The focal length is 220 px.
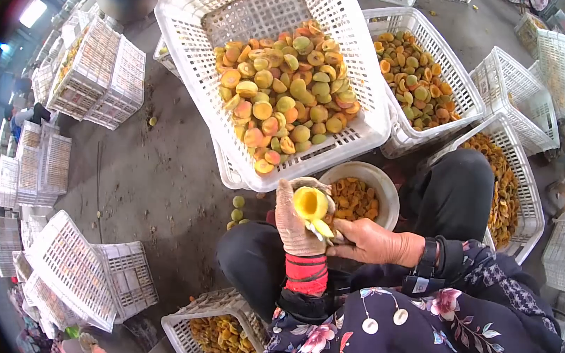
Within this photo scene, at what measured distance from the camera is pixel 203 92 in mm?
403

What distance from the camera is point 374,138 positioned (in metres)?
0.475

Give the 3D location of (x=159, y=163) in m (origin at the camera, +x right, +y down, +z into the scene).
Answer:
(-0.615, -0.069, 0.949)

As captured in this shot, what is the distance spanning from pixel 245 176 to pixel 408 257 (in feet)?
1.206

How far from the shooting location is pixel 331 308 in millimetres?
311

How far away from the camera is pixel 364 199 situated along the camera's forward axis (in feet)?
2.406

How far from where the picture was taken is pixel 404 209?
22.75 inches

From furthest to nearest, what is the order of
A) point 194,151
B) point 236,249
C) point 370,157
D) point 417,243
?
point 194,151 > point 370,157 > point 236,249 > point 417,243

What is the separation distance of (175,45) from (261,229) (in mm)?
386

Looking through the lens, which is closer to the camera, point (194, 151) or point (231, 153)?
point (231, 153)

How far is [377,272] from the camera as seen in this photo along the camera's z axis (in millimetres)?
355

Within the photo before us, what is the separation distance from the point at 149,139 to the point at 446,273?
4.155 feet

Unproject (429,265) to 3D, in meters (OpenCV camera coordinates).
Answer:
(0.226, 0.137, 0.256)

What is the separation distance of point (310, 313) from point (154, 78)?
142.7 cm

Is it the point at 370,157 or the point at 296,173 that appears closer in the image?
the point at 296,173

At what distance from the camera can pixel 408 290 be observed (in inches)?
10.15

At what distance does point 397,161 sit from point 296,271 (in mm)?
630

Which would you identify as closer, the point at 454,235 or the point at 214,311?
the point at 454,235

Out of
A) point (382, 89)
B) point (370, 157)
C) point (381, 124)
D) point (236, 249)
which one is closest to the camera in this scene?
point (236, 249)

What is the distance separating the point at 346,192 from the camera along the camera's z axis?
2.429ft

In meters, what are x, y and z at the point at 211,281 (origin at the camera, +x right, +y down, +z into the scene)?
(-0.326, 0.459, 0.843)

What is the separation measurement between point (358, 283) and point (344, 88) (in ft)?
1.525

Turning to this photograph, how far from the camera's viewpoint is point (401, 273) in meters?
0.380
